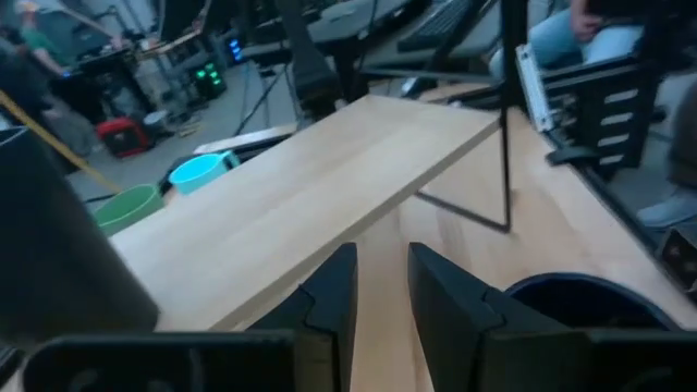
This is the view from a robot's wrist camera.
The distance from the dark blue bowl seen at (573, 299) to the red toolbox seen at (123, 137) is 185 in.
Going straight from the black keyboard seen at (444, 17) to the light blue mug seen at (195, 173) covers 31 in.
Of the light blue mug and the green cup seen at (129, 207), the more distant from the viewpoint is the light blue mug.
